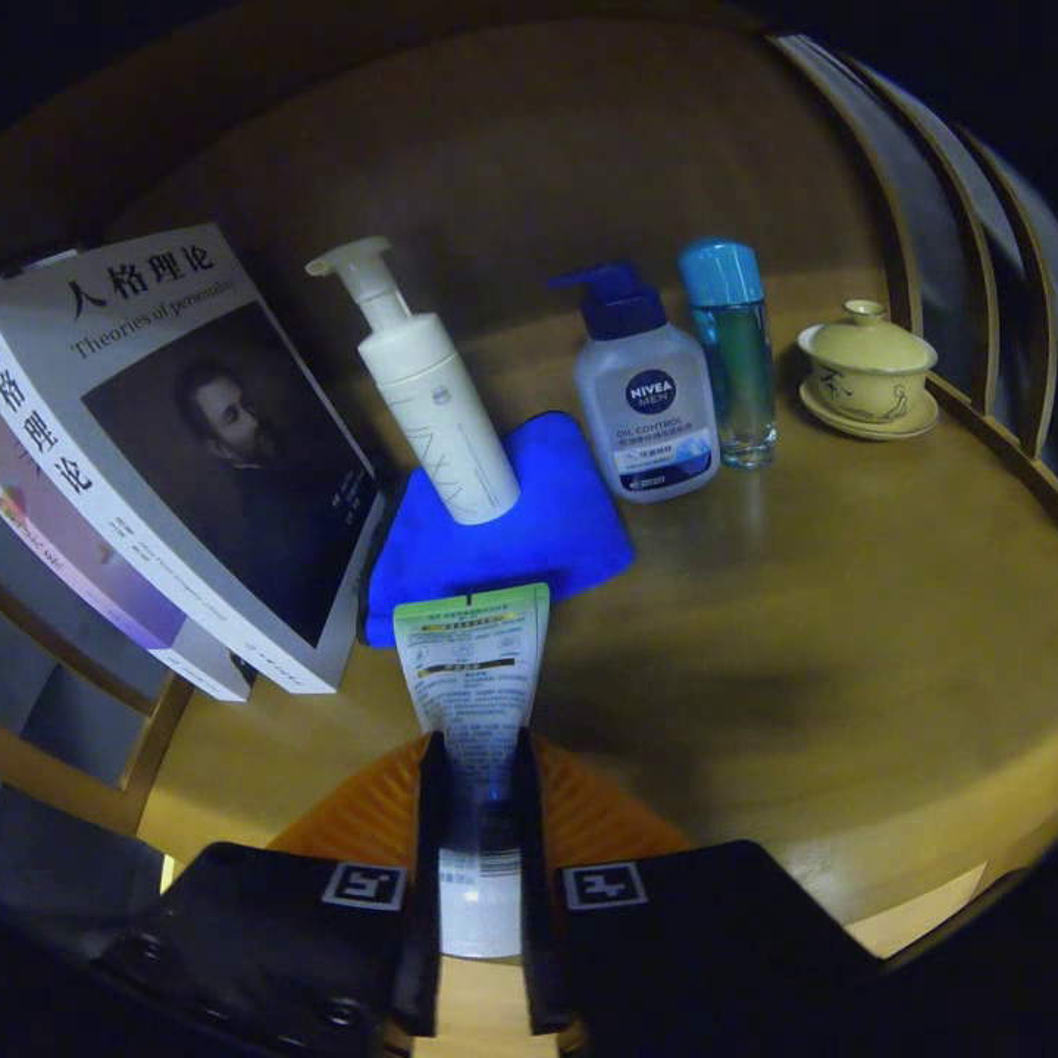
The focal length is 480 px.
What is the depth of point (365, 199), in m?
0.212
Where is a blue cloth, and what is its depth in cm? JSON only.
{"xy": [553, 529], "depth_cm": 22.0}
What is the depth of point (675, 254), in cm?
22.5
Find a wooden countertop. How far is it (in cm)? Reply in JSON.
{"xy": [860, 634], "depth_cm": 14.5}
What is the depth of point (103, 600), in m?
0.176
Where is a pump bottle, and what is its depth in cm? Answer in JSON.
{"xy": [428, 390], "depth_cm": 20.6}
